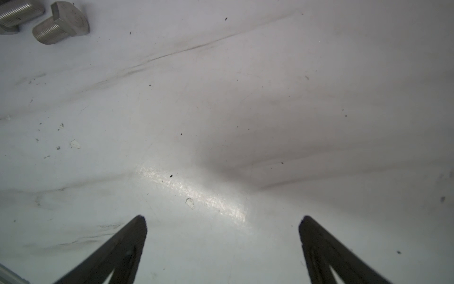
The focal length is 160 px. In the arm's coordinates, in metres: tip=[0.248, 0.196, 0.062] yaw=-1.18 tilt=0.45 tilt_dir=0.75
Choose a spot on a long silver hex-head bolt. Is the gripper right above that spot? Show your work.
Long silver hex-head bolt: pixel (67, 23)
Spot straight below the gripper: (229, 191)
Offset right in the image ~ -0.140 m
Offset up in the image ~ 0.140 m
Image right, in the arm's axes = (cos(yaw), sin(yaw)) = (cos(-1.18), sin(-1.18)) = (0.381, -0.925)
Image up, in the arm's axes = (-sin(yaw), cos(yaw)) = (0.925, 0.381)
Move = offset right * image right + offset up * image up = -0.140 * (0.381, -0.925) + 0.140 * (0.925, 0.381) = (0.076, 0.183) m
Target = tip + move = (0.248, 0.196) + (0.076, 0.183) = (0.324, 0.379) m
Length of the move = sqrt(0.076**2 + 0.183**2) = 0.198 m
Lined up (within 0.02 m)? 0.198 >= 0.02, so no
